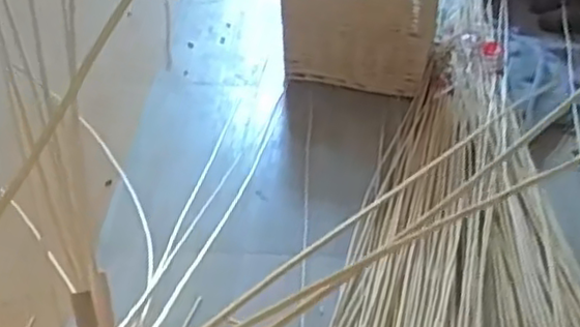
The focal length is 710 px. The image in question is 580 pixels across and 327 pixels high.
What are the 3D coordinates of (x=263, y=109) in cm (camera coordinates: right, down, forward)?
(-6.3, -12.8, 167.0)

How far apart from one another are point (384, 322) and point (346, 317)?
62 millimetres

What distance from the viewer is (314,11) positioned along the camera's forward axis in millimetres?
1586

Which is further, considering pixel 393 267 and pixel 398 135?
pixel 398 135

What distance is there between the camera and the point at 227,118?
1635 mm

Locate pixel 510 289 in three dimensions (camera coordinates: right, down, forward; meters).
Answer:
(0.366, 0.210, 1.208)

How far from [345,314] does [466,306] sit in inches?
7.87

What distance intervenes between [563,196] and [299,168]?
51.5cm

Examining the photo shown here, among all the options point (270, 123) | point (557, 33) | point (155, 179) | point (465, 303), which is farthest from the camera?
point (557, 33)

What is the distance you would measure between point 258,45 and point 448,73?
0.519 metres

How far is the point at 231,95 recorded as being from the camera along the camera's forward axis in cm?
170.4

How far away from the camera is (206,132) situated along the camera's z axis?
5.158ft

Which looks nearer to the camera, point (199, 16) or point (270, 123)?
point (270, 123)

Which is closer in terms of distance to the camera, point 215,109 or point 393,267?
point 393,267

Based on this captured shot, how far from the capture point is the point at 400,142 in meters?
1.509

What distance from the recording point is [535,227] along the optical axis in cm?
128.6

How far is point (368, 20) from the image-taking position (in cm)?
155.8

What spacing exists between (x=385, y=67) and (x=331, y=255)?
510 millimetres

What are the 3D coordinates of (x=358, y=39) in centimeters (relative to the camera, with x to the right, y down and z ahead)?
(15.4, -27.7, 159.9)

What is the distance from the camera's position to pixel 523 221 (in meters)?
1.293

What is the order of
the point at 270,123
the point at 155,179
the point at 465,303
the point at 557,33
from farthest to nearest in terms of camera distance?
the point at 557,33
the point at 270,123
the point at 155,179
the point at 465,303

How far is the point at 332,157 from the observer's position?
149.9cm

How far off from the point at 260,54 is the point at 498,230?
824mm
